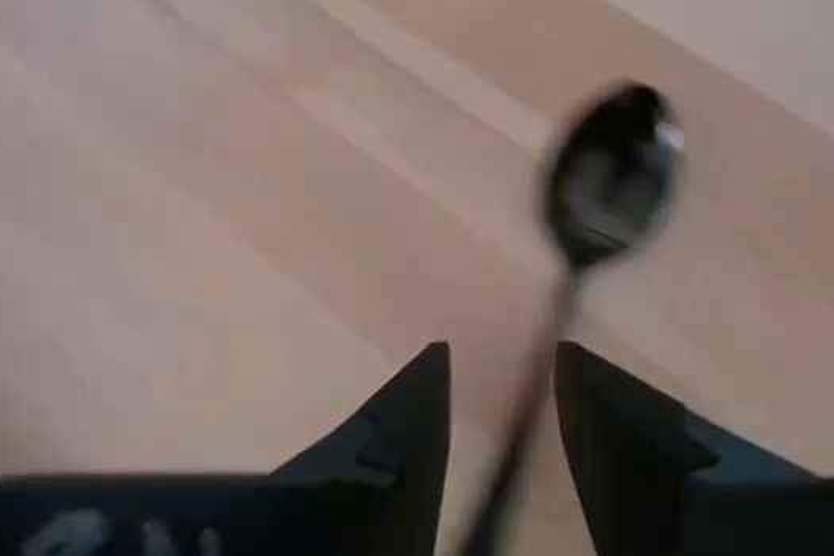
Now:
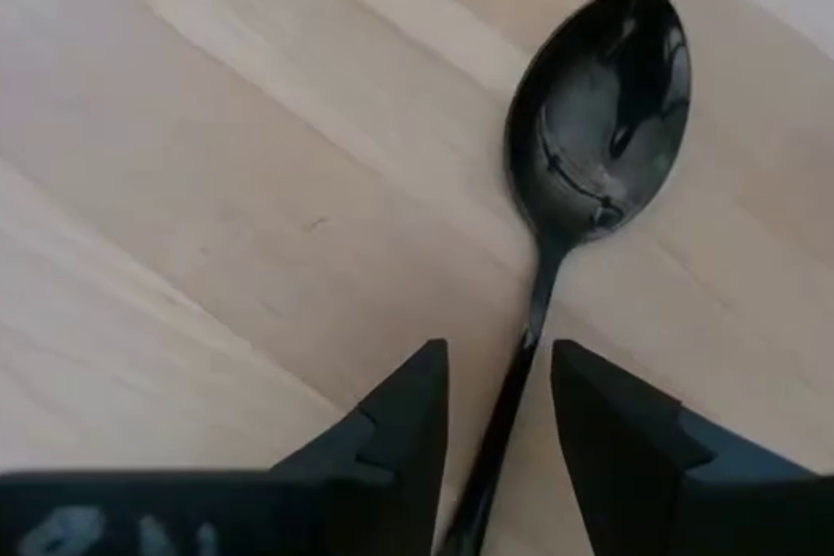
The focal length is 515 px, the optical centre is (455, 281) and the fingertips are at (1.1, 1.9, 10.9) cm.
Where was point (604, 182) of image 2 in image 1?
[605, 221]
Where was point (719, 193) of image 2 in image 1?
[716, 225]
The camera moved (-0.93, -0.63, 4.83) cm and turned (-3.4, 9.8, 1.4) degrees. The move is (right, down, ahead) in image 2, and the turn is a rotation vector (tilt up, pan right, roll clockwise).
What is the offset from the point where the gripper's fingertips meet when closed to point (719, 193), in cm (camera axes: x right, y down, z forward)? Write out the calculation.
In image 1: (716, 225)
Lens distortion: small
Corrected for the turn = (716, 225) rotated by (3.4, -9.8, -1.4) degrees = (613, 194)
Disparity in x = 613 - 719 = -106 px
Pixels from centre = 613 - 455 = 158 px
Depth = (focal length * move right - pixels from centre * move ahead) / disparity = (515 * (-0.93) - 158 * 4.83) / (-106) = (-478.95 - 763.14) / (-106) = -1242.09 / (-106) = 11.7 cm
Right of the camera = (x - centre x) * depth / focal length = (719 - 455) * 11.7 / 515 = 6.0 cm
Down from the camera = (y - centre y) * depth / focal length = (193 - 281) * 11.7 / 515 = -2.0 cm
Offset = (right, down, depth) - fingertips = (6.0, -2.0, 11.7) - (1.1, 1.9, 10.9) = (4.9, -3.9, 0.8) cm
Between the fingers? no
